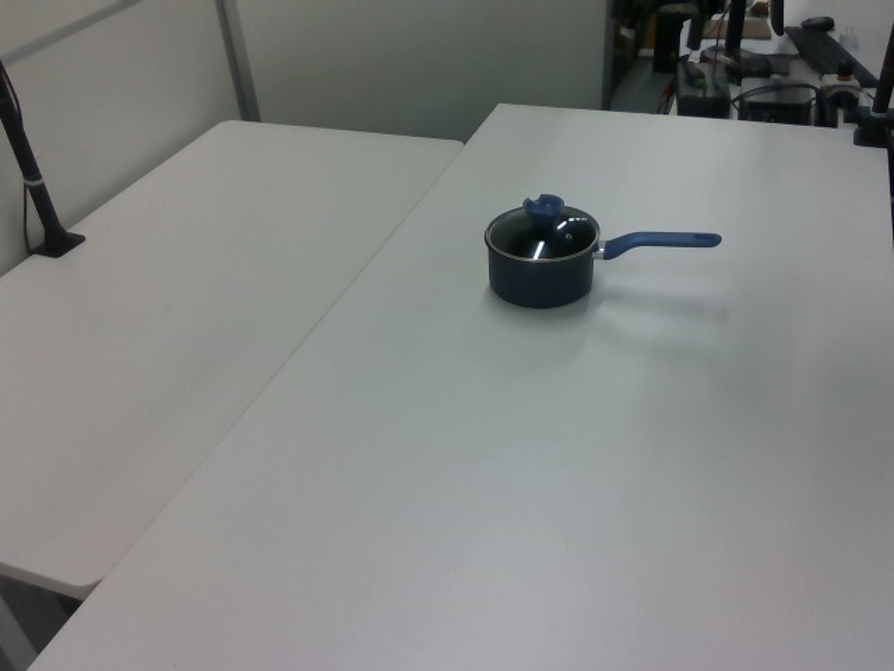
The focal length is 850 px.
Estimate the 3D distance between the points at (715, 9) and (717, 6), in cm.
0.4
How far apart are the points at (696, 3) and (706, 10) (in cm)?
2.4
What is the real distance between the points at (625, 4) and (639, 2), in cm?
3.8
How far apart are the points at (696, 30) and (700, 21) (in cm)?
1.1
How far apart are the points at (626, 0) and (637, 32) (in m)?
0.047
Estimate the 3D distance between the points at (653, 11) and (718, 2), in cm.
9.9
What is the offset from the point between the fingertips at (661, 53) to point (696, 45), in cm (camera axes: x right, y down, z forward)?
4.5, -1.1, -0.1
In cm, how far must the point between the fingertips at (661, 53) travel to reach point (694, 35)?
4.8
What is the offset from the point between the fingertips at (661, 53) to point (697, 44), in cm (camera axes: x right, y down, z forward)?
4.7, -1.2, -0.1
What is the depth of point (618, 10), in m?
1.051
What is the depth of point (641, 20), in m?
1.048
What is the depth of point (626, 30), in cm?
106.4
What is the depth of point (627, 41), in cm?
106.7
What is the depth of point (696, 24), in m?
1.090
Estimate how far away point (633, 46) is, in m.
1.071
